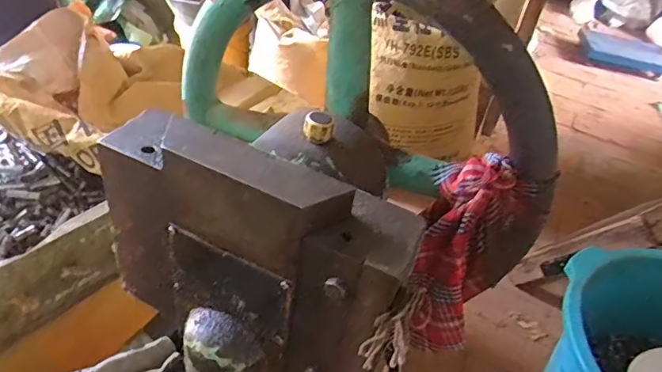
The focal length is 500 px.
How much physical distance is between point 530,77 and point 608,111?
7.462 feet

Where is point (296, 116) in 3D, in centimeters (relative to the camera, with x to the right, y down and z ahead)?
(-2.6, -5.2, 37.5)

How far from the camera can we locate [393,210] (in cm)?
29.4

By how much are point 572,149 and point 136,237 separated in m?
2.036

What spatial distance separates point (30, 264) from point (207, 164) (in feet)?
1.399

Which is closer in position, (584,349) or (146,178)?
(146,178)

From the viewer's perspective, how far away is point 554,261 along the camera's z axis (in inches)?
44.61

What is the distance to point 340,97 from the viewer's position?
41.5 cm

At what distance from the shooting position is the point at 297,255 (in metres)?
0.279

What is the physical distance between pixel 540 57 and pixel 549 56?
0.284ft

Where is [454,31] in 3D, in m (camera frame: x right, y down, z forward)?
(0.086, -0.107, 0.345)

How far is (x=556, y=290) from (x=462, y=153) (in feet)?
1.465

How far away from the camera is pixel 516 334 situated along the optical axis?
3.896 feet

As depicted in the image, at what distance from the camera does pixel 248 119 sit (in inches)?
19.07

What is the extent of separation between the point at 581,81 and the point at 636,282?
1943 mm

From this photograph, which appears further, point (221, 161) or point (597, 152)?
point (597, 152)

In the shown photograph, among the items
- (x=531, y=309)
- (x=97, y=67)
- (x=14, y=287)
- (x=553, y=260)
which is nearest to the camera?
(x=14, y=287)

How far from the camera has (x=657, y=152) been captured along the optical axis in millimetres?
2128

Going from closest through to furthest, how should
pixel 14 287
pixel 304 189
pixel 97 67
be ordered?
1. pixel 304 189
2. pixel 14 287
3. pixel 97 67

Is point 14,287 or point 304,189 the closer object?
point 304,189

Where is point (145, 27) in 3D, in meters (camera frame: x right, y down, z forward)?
(-0.781, -0.667, 2.099)

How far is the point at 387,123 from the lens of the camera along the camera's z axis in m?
1.414

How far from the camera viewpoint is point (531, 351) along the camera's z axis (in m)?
1.156
